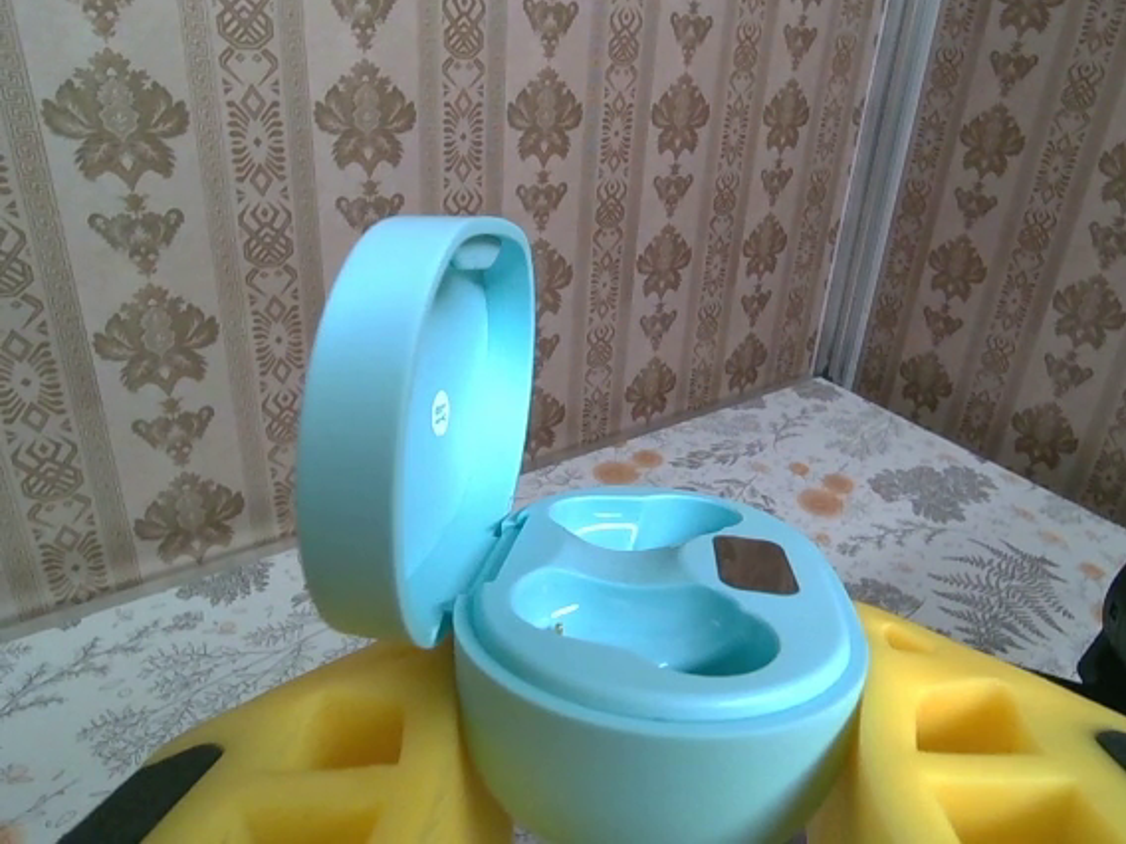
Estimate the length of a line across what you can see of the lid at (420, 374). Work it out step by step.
True size ~ 3.5 cm
Edges: (383, 636), (442, 219)
Apparent size = sqrt((442 - 383)**2 + (636 - 219)**2) = 421 px
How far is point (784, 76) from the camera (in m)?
0.748
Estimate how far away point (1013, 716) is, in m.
0.064
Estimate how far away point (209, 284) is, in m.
0.494
